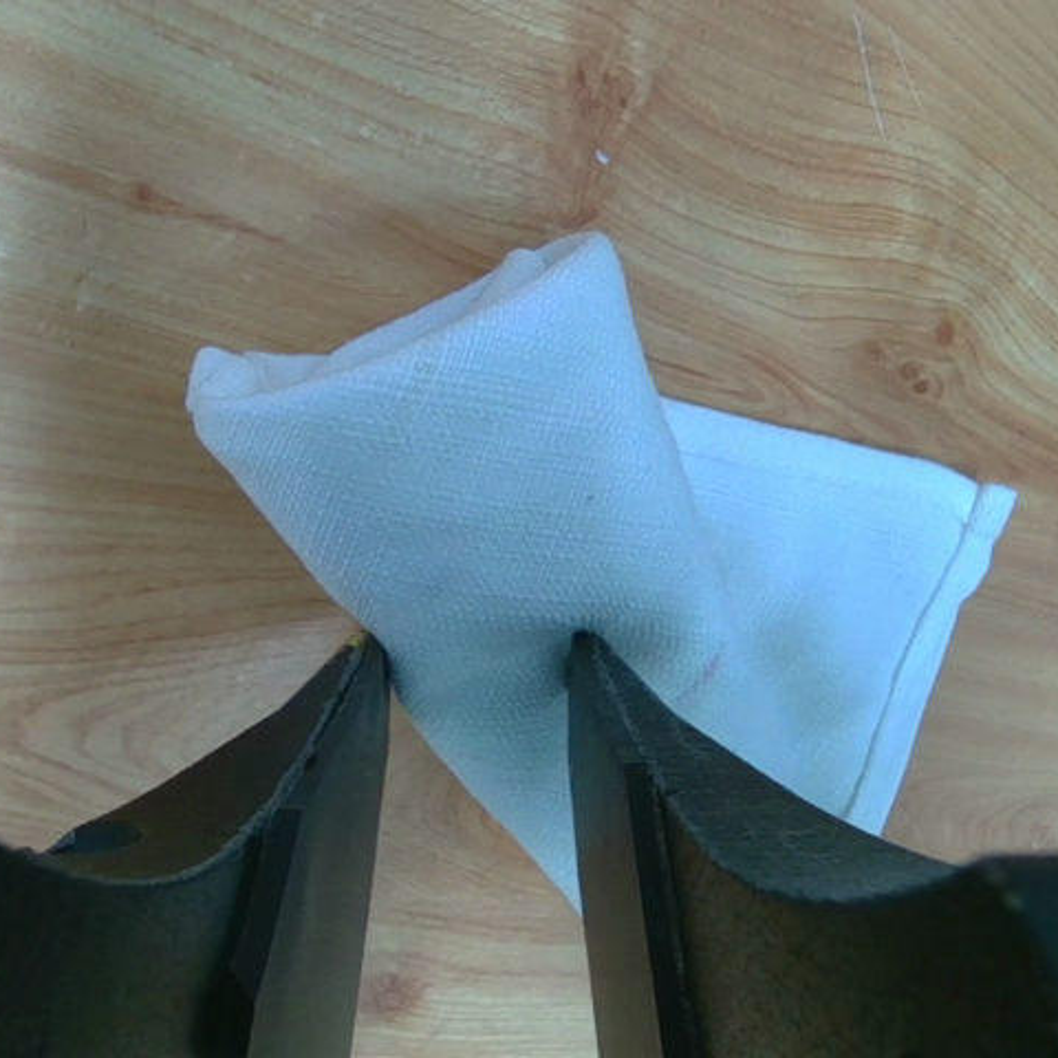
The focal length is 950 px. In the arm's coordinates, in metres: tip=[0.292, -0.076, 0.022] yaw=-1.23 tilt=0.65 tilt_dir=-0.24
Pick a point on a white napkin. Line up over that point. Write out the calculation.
White napkin: pixel (519, 505)
Spot straight below the gripper: (477, 654)
Error right in the picture ≈ 0.003 m
Error up in the picture ≈ 0.027 m
Picture right, in the arm's axes = (cos(yaw), sin(yaw)) = (cos(-1.23), sin(-1.23)) = (0.334, -0.942)
Picture up, in the arm's axes = (-sin(yaw), cos(yaw)) = (0.942, 0.334)
Move = error right × picture right + error up × picture up = 0.003 × (0.334, -0.942) + 0.027 × (0.942, 0.334) = (0.026, 0.006) m
Target = tip + move = (0.292, -0.076) + (0.026, 0.006) = (0.318, -0.070) m
Distance to move = √(0.026² + 0.006²) = 0.027 m
Lined up before moving (within 0.02 m)? 0.027 ≥ 0.02, so no
